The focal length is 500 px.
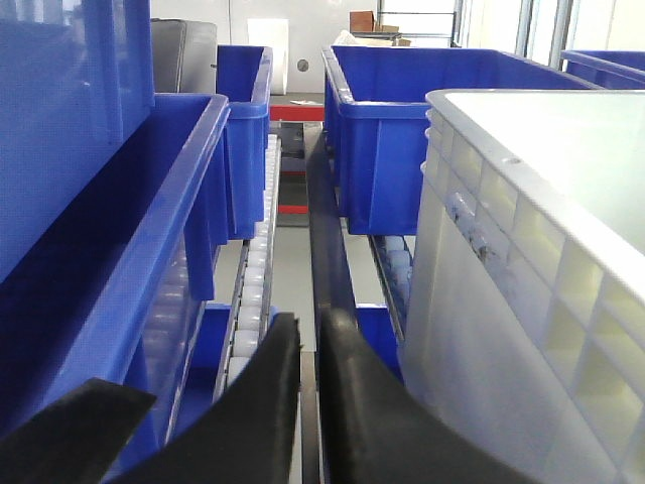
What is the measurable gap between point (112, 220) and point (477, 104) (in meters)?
0.409

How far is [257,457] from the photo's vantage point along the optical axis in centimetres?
6.4

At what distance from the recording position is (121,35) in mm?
401

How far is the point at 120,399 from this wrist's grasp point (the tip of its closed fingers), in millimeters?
78

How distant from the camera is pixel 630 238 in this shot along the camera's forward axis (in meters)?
0.397

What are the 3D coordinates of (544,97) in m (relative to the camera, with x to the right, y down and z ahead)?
(0.160, -0.085, 0.342)

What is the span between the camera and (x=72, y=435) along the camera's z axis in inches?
5.84

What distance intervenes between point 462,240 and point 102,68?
11.22 inches

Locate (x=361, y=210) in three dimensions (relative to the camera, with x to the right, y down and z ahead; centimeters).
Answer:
(6.4, -1.4, 63.2)

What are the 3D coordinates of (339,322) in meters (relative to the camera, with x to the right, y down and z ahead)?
(0.006, 0.022, 0.108)

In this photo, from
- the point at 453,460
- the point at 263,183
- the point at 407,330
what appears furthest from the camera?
the point at 263,183

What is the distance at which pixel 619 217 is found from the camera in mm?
386

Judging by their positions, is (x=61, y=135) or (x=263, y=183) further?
(x=263, y=183)

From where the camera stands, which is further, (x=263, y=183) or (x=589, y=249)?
(x=263, y=183)

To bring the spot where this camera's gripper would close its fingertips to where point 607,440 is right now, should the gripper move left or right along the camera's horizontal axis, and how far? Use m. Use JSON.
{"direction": "right", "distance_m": 0.089}

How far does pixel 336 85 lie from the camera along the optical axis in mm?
675

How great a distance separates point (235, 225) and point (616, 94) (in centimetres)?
41.8

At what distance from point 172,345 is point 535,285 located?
26.7cm

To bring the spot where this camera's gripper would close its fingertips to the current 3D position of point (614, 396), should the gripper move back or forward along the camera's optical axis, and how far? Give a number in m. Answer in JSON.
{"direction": "forward", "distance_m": 0.027}

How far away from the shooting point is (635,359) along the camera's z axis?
132 millimetres

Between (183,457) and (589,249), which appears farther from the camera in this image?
(589,249)

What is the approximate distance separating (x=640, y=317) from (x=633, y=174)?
0.980ft

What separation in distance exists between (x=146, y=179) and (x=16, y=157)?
0.931 ft

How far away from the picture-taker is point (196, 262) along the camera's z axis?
17.22 inches

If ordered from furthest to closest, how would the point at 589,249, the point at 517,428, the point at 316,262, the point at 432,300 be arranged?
the point at 316,262 > the point at 432,300 > the point at 517,428 > the point at 589,249

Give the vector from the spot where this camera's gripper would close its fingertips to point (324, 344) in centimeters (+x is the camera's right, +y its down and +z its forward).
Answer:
(0.3, -0.4, -1.7)

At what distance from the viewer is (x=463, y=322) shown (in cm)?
28.5
